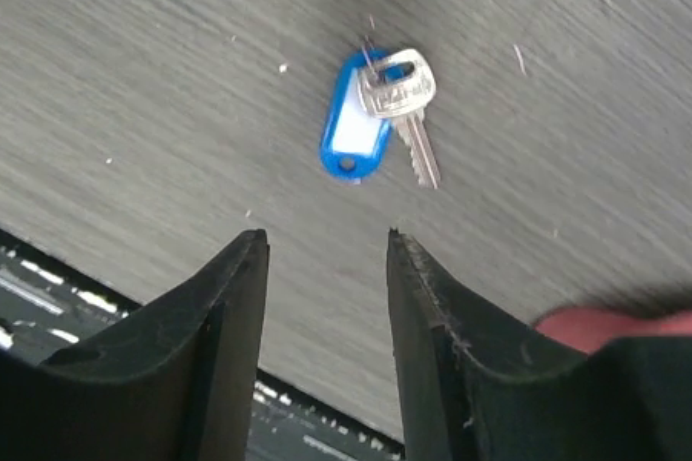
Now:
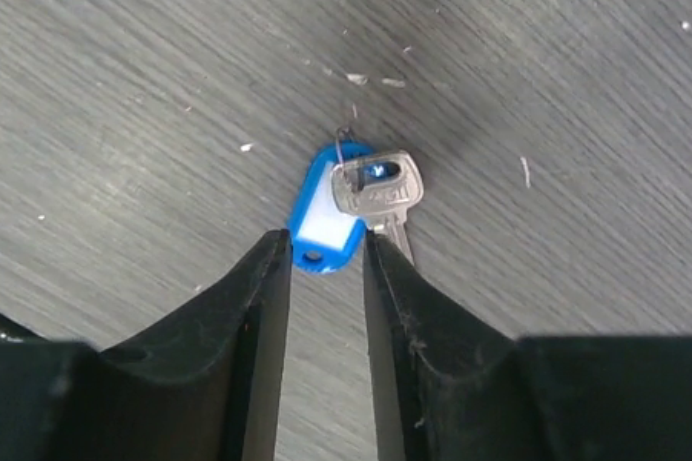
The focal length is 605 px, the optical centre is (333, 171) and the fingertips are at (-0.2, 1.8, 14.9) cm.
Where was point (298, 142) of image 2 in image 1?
[326, 56]
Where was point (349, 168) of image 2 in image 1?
[371, 73]
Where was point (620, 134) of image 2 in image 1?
[593, 13]
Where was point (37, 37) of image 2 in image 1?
out of view
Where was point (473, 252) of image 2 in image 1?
[485, 144]
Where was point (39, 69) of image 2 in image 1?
[107, 19]
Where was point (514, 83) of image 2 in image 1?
out of view
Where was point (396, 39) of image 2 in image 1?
out of view
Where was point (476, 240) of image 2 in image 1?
[486, 131]
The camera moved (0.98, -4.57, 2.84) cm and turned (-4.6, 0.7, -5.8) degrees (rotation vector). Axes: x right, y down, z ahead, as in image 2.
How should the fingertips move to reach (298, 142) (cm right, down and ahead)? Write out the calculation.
Same point in image 1: (326, 56)
Lens distortion: small
With the camera's turn undone = (326, 56) rotated by (4.6, -0.7, 5.8) degrees = (333, 4)
Parallax in y = 4 - 142 = -138 px
Pixels from centre = 4 - 171 = -167 px
Depth = (focal length · move down - pixels from centre · move ahead) / parallax = (605 · (-4.57) - (-167) · 2.84) / (-138) = (-2764.85 - (-474.28)) / (-138) = -2290.57 / (-138) = 16.6 cm
Right of the camera = (x - centre x) · depth / focal length = (298 - 333) · 16.6 / 605 = -1.0 cm
Down from the camera = (y - centre y) · depth / focal length = (142 - 171) · 16.6 / 605 = -0.8 cm
Offset = (right, down, depth) - fingertips = (-1.0, -0.8, 16.6) - (-0.2, 1.8, 14.9) = (-0.8, -2.6, 1.7) cm
Between the fingers? no
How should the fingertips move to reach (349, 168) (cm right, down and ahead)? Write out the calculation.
Same point in image 1: (371, 73)
Lens distortion: small
With the camera's turn undone = (371, 73) rotated by (4.6, -0.7, 5.8) degrees = (376, 27)
Parallax in y = 27 - 168 = -141 px
Pixels from centre = 27 - 171 = -144 px
Depth = (focal length · move down - pixels from centre · move ahead) / parallax = (605 · (-4.57) - (-144) · 2.84) / (-141) = (-2764.85 - (-408.96)) / (-141) = -2355.89 / (-141) = 16.7 cm
Right of the camera = (x - centre x) · depth / focal length = (349 - 333) · 16.7 / 605 = 0.4 cm
Down from the camera = (y - centre y) · depth / focal length = (168 - 171) · 16.7 / 605 = -0.1 cm
Offset = (right, down, depth) - fingertips = (0.4, -0.1, 16.7) - (-0.2, 1.8, 14.9) = (0.6, -1.9, 1.8) cm
Between the fingers? no
